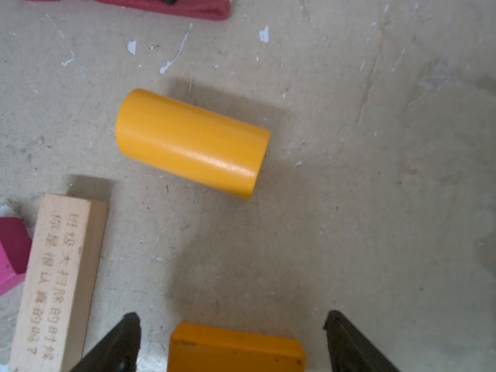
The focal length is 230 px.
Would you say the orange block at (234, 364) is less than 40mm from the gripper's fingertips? Yep
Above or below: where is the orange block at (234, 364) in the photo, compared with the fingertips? Below
